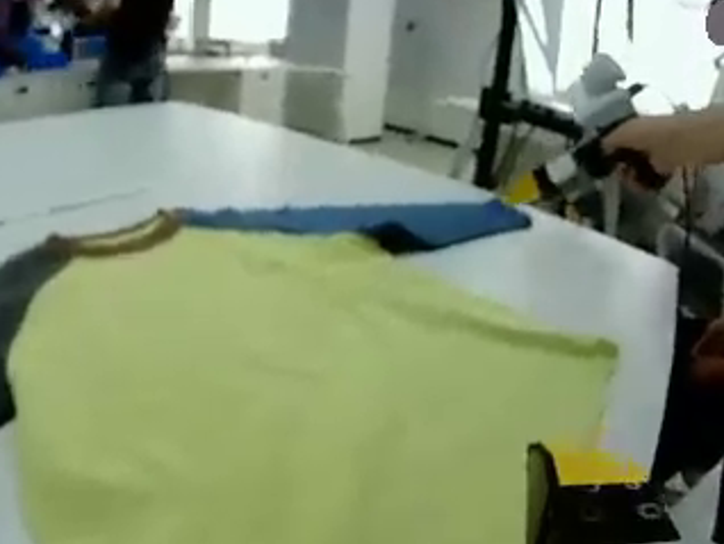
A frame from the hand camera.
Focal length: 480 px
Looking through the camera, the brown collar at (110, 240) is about 15.1 in away.
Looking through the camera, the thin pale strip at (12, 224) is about 15.5 in away.
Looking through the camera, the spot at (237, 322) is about 12.5 in away.
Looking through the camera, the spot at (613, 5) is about 138.4 in away.
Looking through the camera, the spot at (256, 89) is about 116.8 in away.
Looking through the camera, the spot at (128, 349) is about 10.5 in away.
